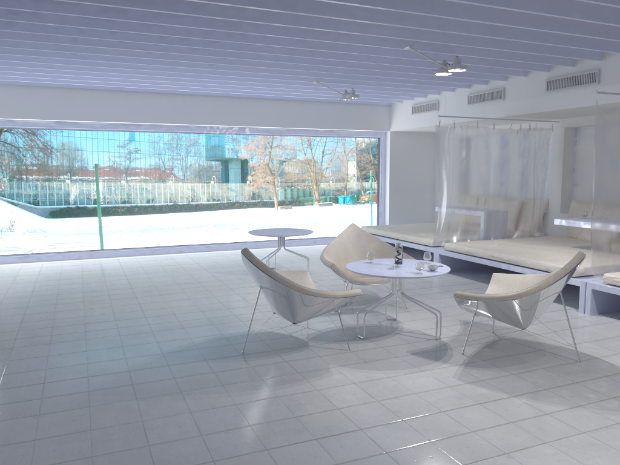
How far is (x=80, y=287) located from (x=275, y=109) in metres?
4.28

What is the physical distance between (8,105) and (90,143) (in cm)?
210

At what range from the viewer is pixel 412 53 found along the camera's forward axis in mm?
5583

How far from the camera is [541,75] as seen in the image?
21.2ft

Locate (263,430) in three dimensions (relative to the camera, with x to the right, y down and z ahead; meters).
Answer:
(-0.23, 1.00, 2.70)

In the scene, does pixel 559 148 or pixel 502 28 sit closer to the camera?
pixel 502 28

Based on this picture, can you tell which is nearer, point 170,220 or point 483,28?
point 483,28

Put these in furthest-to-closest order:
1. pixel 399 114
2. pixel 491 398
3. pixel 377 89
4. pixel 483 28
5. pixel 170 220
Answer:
1. pixel 170 220
2. pixel 399 114
3. pixel 377 89
4. pixel 483 28
5. pixel 491 398

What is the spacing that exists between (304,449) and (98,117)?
6.56 meters

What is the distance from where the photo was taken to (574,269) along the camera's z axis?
3.53 meters

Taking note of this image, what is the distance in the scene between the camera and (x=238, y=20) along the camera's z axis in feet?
14.7

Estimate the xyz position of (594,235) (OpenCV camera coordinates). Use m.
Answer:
(2.58, 0.03, 4.85)

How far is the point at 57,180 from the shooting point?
30.1 feet

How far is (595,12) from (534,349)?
2.65 m

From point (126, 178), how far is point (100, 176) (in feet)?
1.46

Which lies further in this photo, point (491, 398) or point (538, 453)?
point (491, 398)

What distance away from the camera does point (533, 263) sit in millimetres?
5401

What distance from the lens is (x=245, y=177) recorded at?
10.5 meters

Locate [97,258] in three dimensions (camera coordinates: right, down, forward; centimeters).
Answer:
(-316, 39, 798)

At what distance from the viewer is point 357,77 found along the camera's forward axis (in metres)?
6.91

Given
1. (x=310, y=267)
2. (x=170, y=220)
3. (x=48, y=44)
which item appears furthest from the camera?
(x=170, y=220)

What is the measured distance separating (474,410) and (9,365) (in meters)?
3.00

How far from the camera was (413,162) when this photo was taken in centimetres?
989
